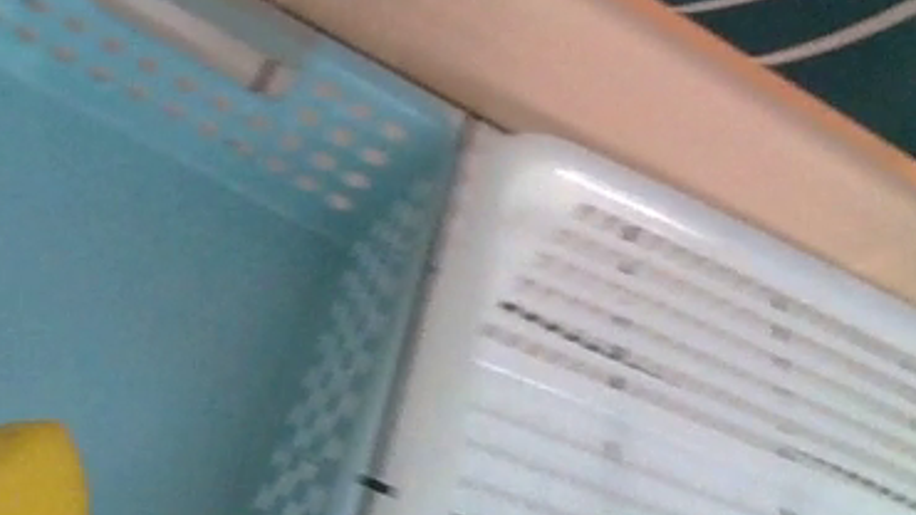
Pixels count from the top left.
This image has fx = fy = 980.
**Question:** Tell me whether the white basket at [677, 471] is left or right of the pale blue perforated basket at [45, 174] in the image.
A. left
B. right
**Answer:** B

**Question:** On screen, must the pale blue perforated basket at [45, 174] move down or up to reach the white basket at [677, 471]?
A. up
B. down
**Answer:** B

